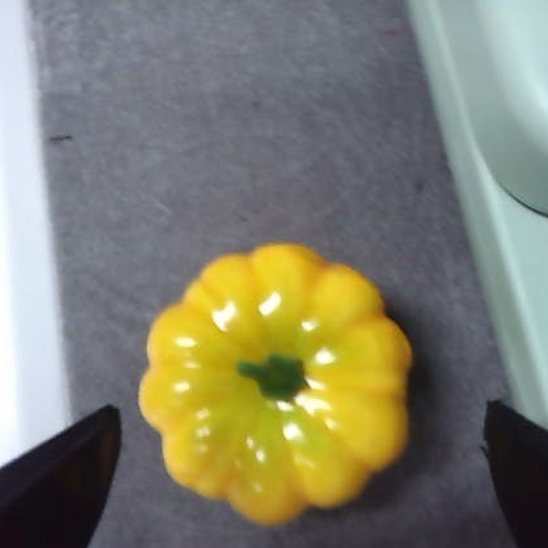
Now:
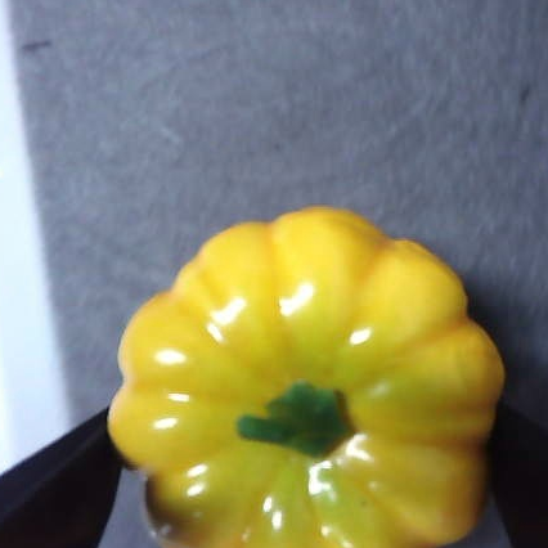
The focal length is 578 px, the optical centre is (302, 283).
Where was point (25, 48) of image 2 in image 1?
[51, 139]
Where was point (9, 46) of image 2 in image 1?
[38, 138]
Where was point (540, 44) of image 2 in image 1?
[431, 153]
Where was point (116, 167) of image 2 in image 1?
[119, 231]
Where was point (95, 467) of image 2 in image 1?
on the gripper
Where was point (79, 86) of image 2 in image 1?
[92, 170]
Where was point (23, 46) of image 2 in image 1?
[50, 138]
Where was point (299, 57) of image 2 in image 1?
[260, 155]
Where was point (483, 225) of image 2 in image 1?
[391, 279]
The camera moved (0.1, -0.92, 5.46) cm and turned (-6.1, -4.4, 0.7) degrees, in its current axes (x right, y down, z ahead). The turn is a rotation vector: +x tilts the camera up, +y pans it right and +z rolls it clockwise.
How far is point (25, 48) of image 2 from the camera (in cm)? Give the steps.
Match in image 1: (51, 139)
Lens distortion: small
Without the rotation = (51, 139) rotated by (6.1, 4.4, -0.7) degrees = (93, 80)
Shift in x = 93 - 25 = 68 px
Pixels from centre = 93 - 302 = -209 px
Depth = (focal length * move right - pixels from centre * move ahead) / shift = (578 * 0.1 - (-209) * 5.46) / 68 = (57.8 - (-1141.14)) / 68 = 1198.94 / 68 = 17.6 cm
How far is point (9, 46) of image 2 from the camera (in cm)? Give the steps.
Match in image 1: (38, 138)
Lens distortion: small
Without the rotation = (38, 138) rotated by (6.1, 4.4, -0.7) degrees = (80, 79)
Shift in x = 80 - 9 = 71 px
Pixels from centre = 80 - 302 = -222 px
Depth = (focal length * move right - pixels from centre * move ahead) / shift = (578 * 0.1 - (-222) * 5.46) / 71 = (57.8 - (-1212.12)) / 71 = 1269.92 / 71 = 17.9 cm
